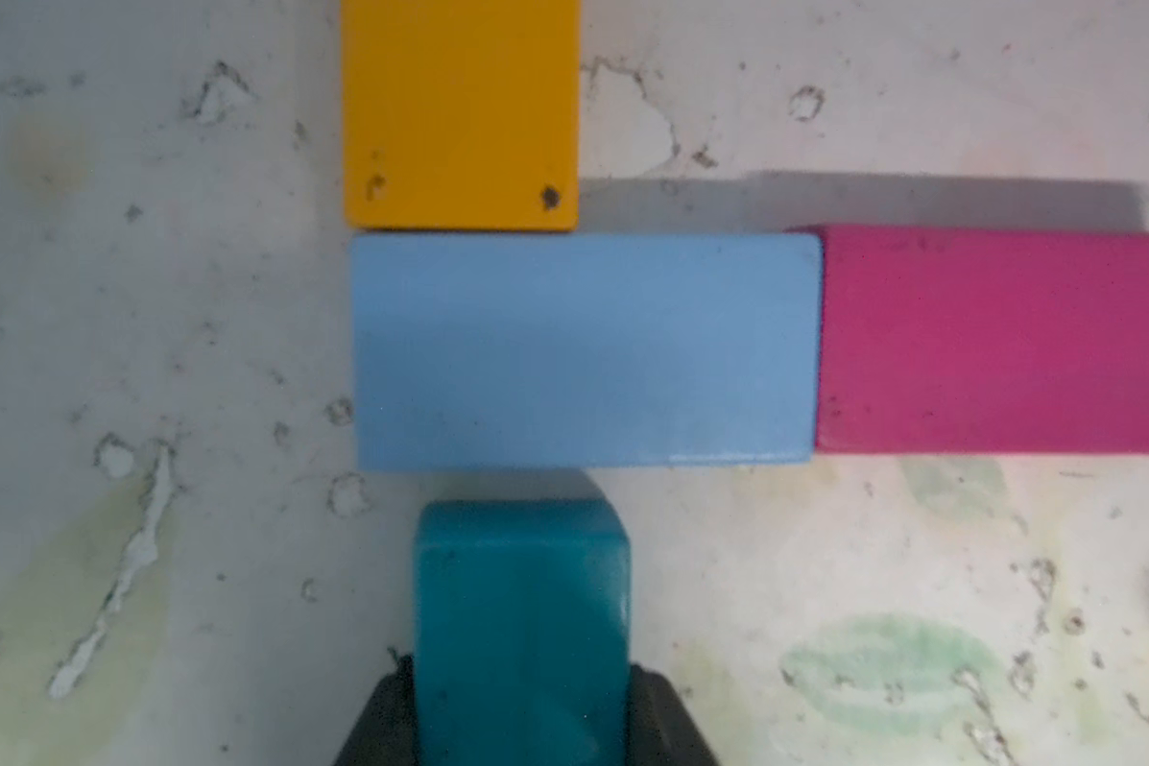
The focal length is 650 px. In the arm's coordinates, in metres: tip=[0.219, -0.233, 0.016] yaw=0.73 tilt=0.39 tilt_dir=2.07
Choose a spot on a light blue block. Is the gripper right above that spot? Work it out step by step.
Light blue block: pixel (586, 352)
Going straight down, the gripper lands at: (526, 667)
Gap right in the image ≈ 0.007 m
Gap up in the image ≈ 0.046 m
Image right, in the arm's axes = (cos(yaw), sin(yaw)) = (cos(0.73), sin(0.73)) = (0.745, 0.667)
Image up, in the arm's axes = (-sin(yaw), cos(yaw)) = (-0.667, 0.745)
Move = gap right × image right + gap up × image up = 0.007 × (0.745, 0.667) + 0.046 × (-0.667, 0.745) = (-0.025, 0.039) m
New position = tip + move = (0.219, -0.233) + (-0.025, 0.039) = (0.194, -0.194) m
Distance to move = √((-0.025)² + 0.039²) = 0.046 m
Lined up (within 0.02 m)? 0.046 ≥ 0.02, so no
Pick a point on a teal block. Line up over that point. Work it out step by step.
Teal block: pixel (521, 658)
Going straight down, the gripper lands at: (526, 667)
Gap right in the image ≈ -0.002 m
Gap up in the image ≈ 0.010 m
Image right, in the arm's axes = (cos(yaw), sin(yaw)) = (cos(0.73), sin(0.73)) = (0.745, 0.667)
Image up, in the arm's axes = (-sin(yaw), cos(yaw)) = (-0.667, 0.745)
Move = gap right × image right + gap up × image up = -0.002 × (0.745, 0.667) + 0.010 × (-0.667, 0.745) = (-0.008, 0.006) m
New position = tip + move = (0.219, -0.233) + (-0.008, 0.006) = (0.211, -0.227) m
Distance to move = √((-0.008)² + 0.006²) = 0.010 m
Lined up before the move (within 0.02 m)? 0.010 < 0.02, so yes
